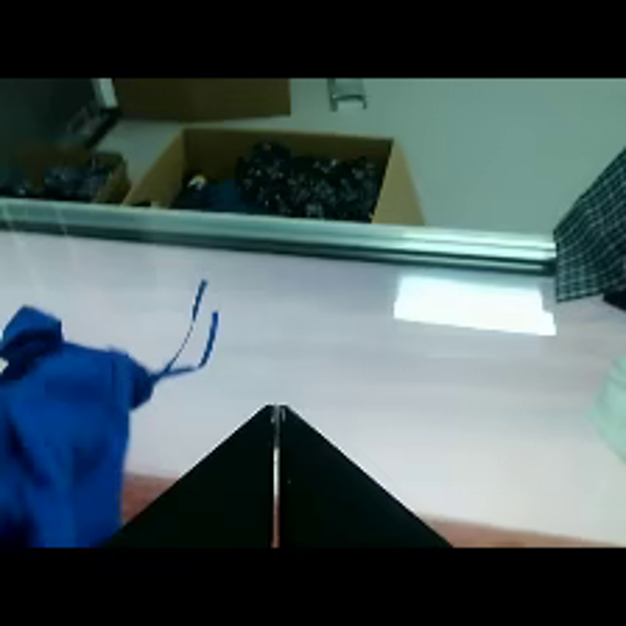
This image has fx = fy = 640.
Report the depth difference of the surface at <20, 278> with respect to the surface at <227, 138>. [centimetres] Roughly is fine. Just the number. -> -64
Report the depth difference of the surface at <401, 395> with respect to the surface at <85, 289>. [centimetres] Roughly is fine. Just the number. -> -22
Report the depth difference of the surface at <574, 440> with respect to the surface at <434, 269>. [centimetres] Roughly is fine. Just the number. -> -25
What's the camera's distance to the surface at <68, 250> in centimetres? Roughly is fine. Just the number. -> 108
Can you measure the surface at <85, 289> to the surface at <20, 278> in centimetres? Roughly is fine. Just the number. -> 12
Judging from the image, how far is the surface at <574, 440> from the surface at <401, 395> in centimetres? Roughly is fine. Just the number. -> 19
